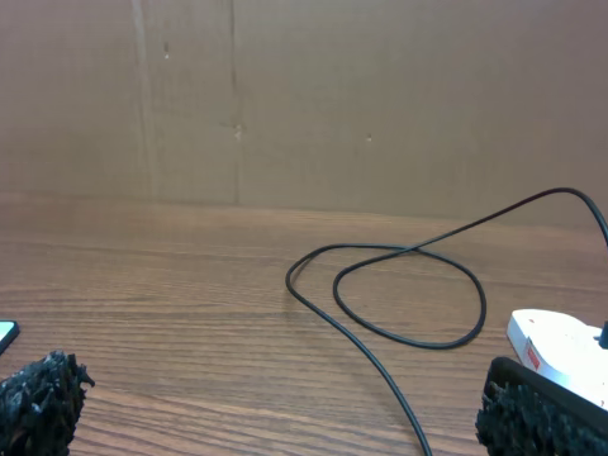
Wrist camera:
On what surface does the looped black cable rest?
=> On the brown wood-grain surface
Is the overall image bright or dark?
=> Bright
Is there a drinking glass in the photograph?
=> No, there is not.
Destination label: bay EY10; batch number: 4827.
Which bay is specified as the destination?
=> The specified destination is bay EY10.
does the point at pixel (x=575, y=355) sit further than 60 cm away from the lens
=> no
